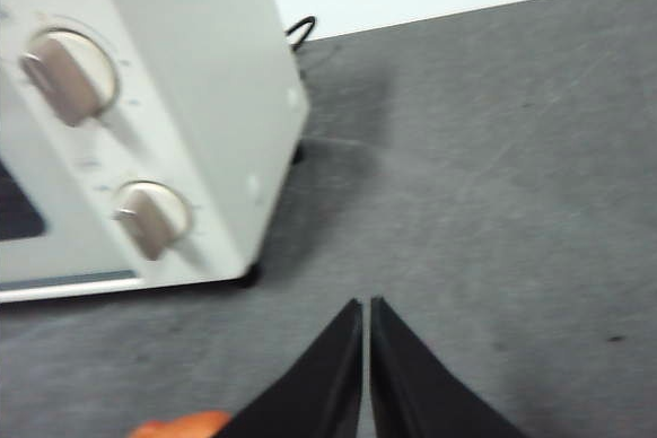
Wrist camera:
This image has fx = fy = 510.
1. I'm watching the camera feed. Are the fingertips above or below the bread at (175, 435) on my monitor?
above
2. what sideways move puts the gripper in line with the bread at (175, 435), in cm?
left by 7.6 cm
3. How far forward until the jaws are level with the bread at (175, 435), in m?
0.051 m
